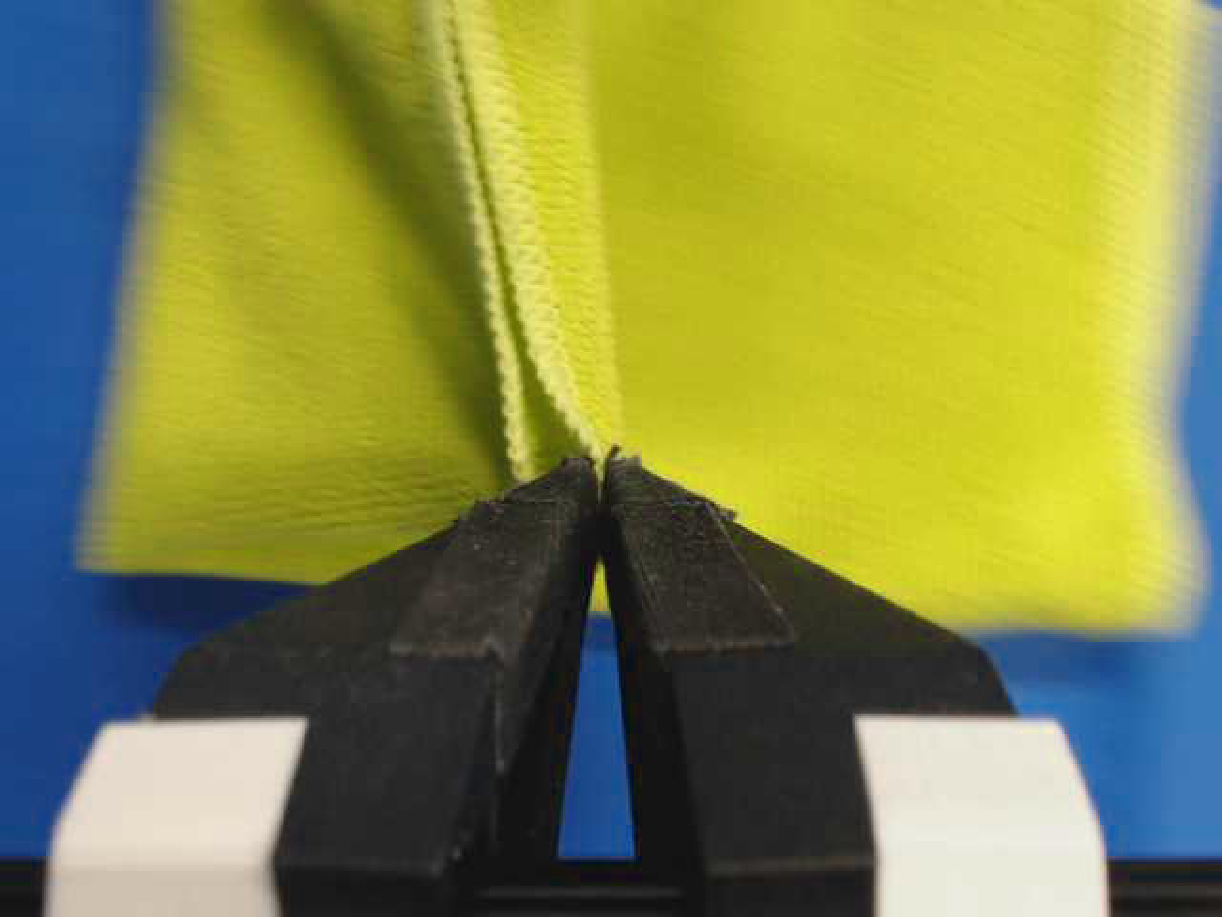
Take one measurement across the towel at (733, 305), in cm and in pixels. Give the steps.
Real span ≈ 16.6 cm
Opposite edges: (123, 289), (1190, 318)
Span in the image = √((1190 − 123)² + (318 − 289)²) = 1067 px
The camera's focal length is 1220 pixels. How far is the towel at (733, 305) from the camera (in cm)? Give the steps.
Depth = focal length × real span ÷ span in the image = 1220 × 16.6 ÷ 1067 = 19.0 cm
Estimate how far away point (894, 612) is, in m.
0.102
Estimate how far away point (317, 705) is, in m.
0.086
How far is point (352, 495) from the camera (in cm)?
17.4
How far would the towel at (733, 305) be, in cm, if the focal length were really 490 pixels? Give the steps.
Depth = focal length × real span ÷ span in the image = 490 × 16.6 ÷ 1067 = 7.6 cm
